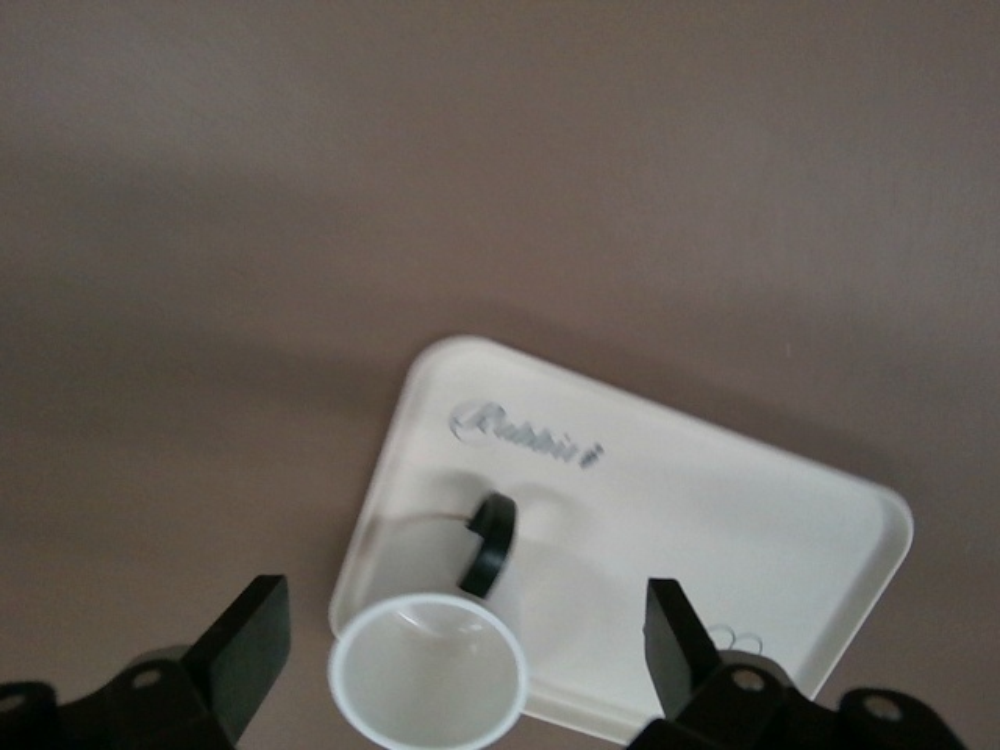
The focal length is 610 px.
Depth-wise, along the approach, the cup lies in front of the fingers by 17 cm.
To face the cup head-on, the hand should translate 3 cm to the left and 12 cm down.
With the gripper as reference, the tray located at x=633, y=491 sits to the right.
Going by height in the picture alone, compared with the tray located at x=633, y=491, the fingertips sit lower.
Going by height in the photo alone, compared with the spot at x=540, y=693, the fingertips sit higher.
